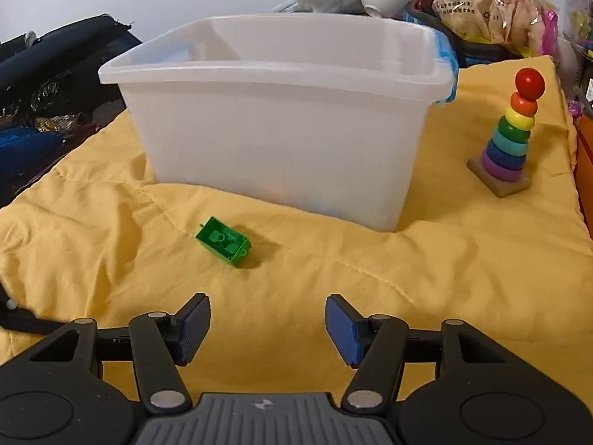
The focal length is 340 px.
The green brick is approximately 2.3 cm in width.
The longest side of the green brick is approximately 4.2 cm.
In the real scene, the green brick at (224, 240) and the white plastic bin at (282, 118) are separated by 9.6 cm, point to point.
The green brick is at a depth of 24.3 cm.
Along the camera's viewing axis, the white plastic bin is 21.3 cm out.
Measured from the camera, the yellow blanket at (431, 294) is 20.6 cm away.
